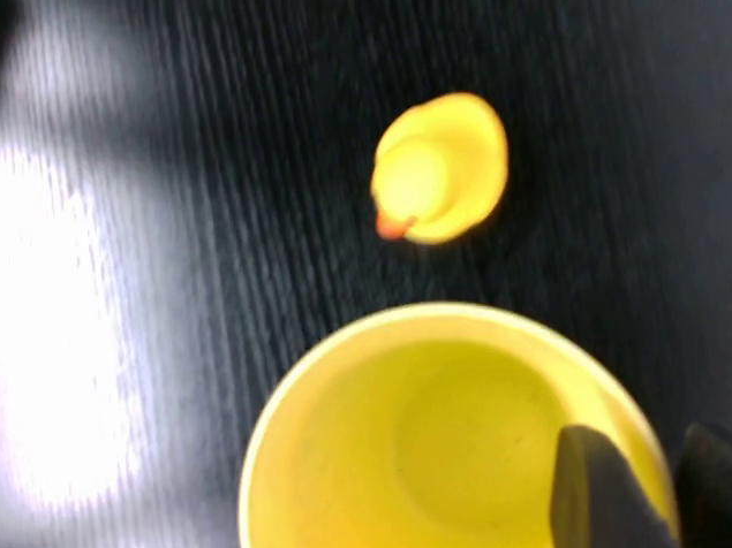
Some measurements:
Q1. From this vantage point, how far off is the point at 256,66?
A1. The camera is 32.1 centimeters from the point at 256,66.

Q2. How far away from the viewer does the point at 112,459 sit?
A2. 31.7 centimeters.

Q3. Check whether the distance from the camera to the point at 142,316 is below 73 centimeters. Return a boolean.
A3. True

